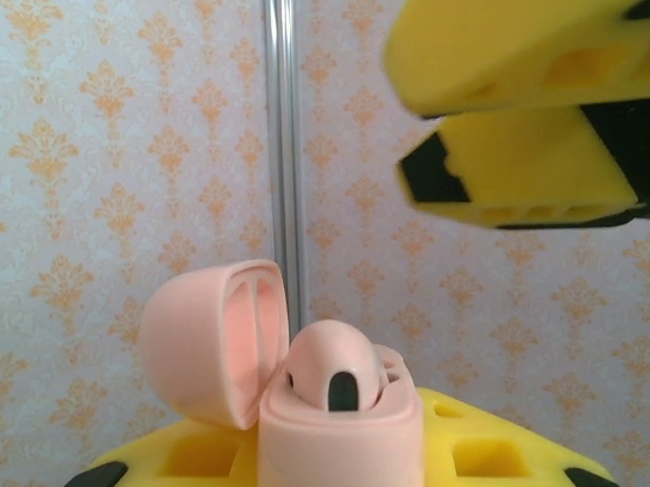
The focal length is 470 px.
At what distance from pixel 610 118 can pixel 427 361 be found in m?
0.587

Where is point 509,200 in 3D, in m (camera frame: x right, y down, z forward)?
(0.049, -0.012, 0.122)

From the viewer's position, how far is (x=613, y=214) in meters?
0.127

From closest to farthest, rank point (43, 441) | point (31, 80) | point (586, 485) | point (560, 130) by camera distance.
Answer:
point (586, 485)
point (560, 130)
point (31, 80)
point (43, 441)

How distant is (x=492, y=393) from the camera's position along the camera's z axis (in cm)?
63.0

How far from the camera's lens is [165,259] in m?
0.551

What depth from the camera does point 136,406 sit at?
1.737ft

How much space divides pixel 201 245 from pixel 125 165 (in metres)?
0.143

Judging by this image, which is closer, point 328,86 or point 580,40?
point 580,40

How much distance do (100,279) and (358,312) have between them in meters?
0.371

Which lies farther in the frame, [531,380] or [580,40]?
[531,380]

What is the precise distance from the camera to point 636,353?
1.754 ft

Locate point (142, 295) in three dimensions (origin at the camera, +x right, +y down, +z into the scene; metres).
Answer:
(-0.204, 0.058, 0.525)

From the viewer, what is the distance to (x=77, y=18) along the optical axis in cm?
43.6

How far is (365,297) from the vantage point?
2.304ft

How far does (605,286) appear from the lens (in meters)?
0.539

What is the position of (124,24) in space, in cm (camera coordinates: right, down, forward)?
(-20.5, -22.4, 47.7)

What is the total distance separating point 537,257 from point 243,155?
41.0 centimetres

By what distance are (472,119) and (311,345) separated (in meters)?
0.093

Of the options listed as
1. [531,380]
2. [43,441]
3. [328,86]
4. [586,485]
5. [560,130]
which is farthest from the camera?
[328,86]

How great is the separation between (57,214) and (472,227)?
47.0 centimetres

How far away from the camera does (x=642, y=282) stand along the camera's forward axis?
519mm

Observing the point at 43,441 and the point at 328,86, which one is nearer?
the point at 43,441
